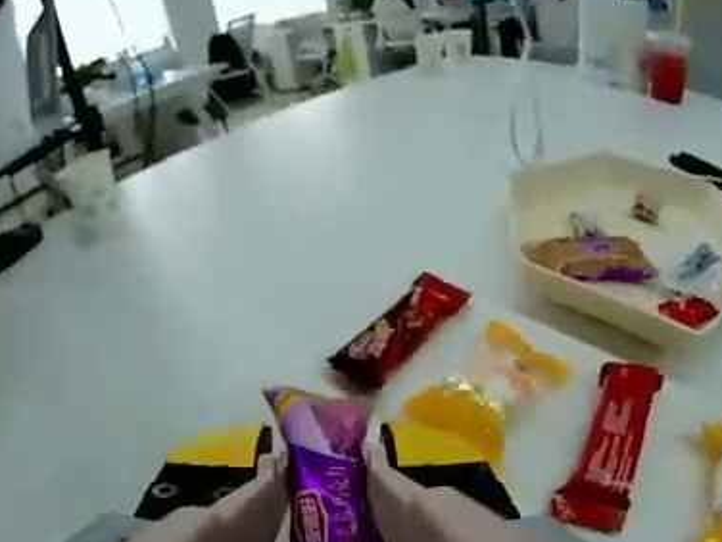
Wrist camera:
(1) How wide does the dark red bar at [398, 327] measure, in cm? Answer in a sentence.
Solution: The dark red bar at [398, 327] is approximately 2.8 centimeters in width.
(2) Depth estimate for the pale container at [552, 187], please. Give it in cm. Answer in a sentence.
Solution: From the lens, the pale container at [552, 187] is about 30.0 centimeters away.
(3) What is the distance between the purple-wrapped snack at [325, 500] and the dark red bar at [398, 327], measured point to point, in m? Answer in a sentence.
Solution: Taking depth into account, the purple-wrapped snack at [325, 500] and the dark red bar at [398, 327] are 0.129 meters apart.
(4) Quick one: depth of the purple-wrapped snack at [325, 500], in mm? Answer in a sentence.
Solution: In camera coordinates, the purple-wrapped snack at [325, 500] has a depth of 94 millimeters.
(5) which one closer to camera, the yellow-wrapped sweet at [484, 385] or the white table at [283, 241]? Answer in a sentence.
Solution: Of the yellow-wrapped sweet at [484, 385] and the white table at [283, 241], the one in front from the camera's view is the yellow-wrapped sweet.
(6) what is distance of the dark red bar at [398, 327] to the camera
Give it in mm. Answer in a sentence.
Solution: The depth of the dark red bar at [398, 327] is 215 millimeters.
